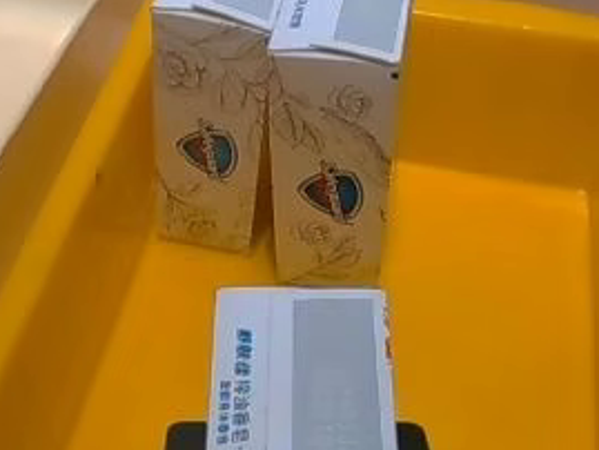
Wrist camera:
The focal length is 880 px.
How much distance separates the camera from the yellow tray at [575, 27]? Round it. Don't use digits.
Thirty centimetres
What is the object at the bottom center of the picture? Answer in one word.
Box
When you look at this photo, can you tell me which of the two, point [145, 379] or point [315, 23], is positioned farther away from the camera that took it?
Point [145, 379]
Which lies at the greater depth: point [197, 290] or point [5, 241]?
Point [197, 290]
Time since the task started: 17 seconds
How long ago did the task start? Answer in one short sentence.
The task started 17 seconds ago.
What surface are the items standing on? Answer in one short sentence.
The items are in a yellow plastic container.
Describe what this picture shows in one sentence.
Two patterned cardboard boxes stand side by side in a yellow bin, with a third box with Chinese writing at the bottom of the view between dark gripper parts.
Let me check the distance from the yellow tray at [575, 27] to point [197, 290]. Round it. Don't use digits.
Fifteen centimetres
